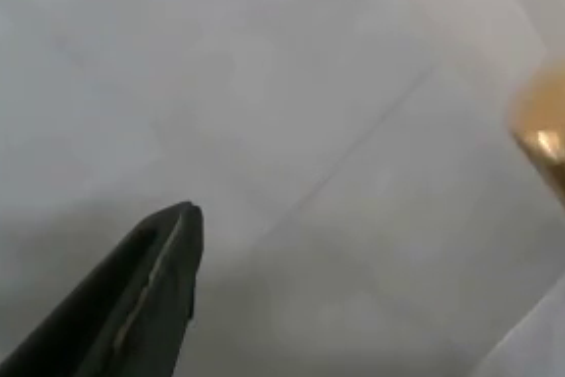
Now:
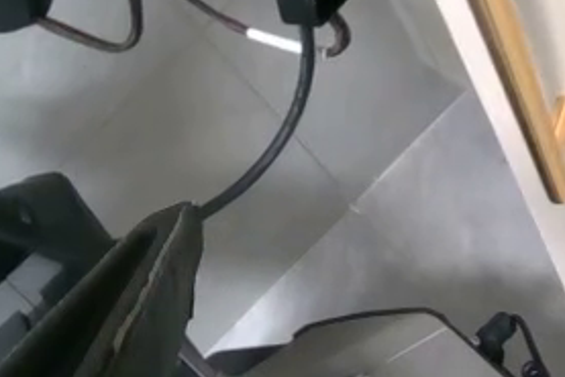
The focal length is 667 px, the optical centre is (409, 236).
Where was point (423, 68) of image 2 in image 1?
[550, 228]
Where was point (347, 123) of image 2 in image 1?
[461, 294]
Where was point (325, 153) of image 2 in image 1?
[436, 327]
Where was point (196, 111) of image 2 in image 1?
[285, 299]
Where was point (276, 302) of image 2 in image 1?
out of view
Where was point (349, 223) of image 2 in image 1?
out of view
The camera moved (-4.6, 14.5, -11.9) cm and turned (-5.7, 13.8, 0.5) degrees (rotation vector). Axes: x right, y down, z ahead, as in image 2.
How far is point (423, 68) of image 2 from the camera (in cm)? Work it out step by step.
Same point in image 1: (550, 228)
Lens distortion: small
Corrected for the turn = (550, 228) rotated by (5.7, -13.8, -0.5) degrees = (387, 161)
Shift in y = 161 − 68 = 93 px
Pixels from centre = 161 − 236 = -75 px
Depth = (focal length × move down − pixels from centre × move ahead) ÷ shift = (667 × 14.5 − (-75) × (-11.9)) ÷ 93 = (9671.5 − 892.5) ÷ 93 = 8779 ÷ 93 = 94.4 cm
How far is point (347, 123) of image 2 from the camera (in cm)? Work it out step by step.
Same point in image 1: (461, 294)
Lens distortion: small
Corrected for the turn = (461, 294) rotated by (5.7, -13.8, -0.5) degrees = (299, 228)
Shift in y = 228 − 123 = 105 px
Pixels from centre = 228 − 236 = -8 px
Depth = (focal length × move down − pixels from centre × move ahead) ÷ shift = (667 × 14.5 − (-8) × (-11.9)) ÷ 105 = (9671.5 − 95.2) ÷ 105 = 9576.3 ÷ 105 = 91.2 cm
